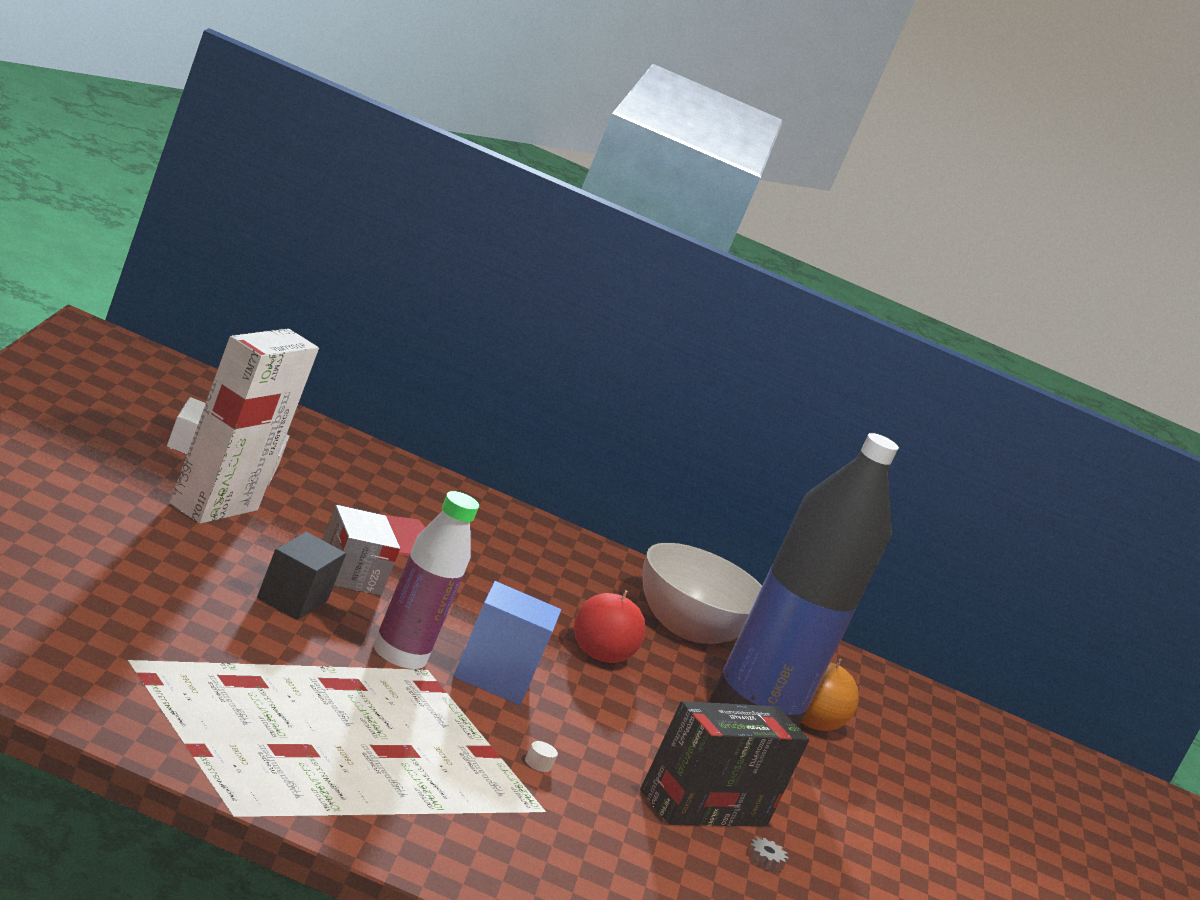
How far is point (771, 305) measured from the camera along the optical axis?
2647 mm

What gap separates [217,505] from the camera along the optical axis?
85.68 inches

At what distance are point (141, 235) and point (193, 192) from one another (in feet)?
0.28

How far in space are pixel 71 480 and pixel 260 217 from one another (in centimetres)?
63.6

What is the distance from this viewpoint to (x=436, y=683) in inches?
81.27

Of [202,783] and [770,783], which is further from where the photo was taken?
[770,783]

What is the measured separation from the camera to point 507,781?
195.5 cm

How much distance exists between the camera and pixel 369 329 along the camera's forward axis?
272.4cm

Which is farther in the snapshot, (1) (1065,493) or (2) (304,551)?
(1) (1065,493)

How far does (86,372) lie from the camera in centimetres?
238.0

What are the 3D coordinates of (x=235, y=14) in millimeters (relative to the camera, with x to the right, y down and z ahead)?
(-906, -1082, 5816)

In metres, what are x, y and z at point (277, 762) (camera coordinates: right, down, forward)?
(-0.254, 0.246, 1.840)

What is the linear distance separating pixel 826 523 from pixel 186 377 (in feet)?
2.44

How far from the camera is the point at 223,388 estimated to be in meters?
2.13

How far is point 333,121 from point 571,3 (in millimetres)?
3975

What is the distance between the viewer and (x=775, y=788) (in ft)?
6.70

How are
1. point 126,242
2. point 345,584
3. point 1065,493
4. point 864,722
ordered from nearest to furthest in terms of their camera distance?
point 345,584 < point 864,722 < point 1065,493 < point 126,242
